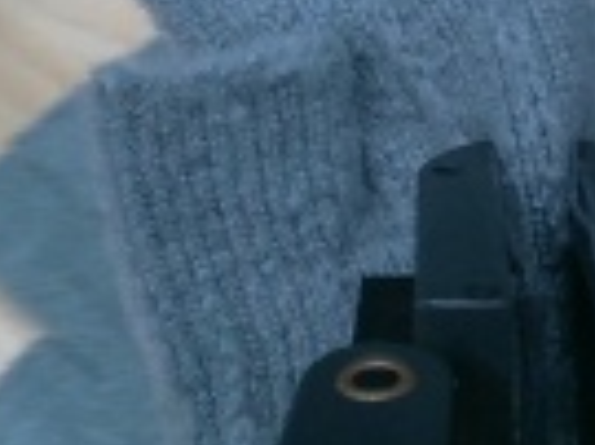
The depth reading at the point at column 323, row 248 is 11 cm.
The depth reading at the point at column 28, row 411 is 21 cm.
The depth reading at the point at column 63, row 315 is 21 cm.
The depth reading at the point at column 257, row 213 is 11 cm.
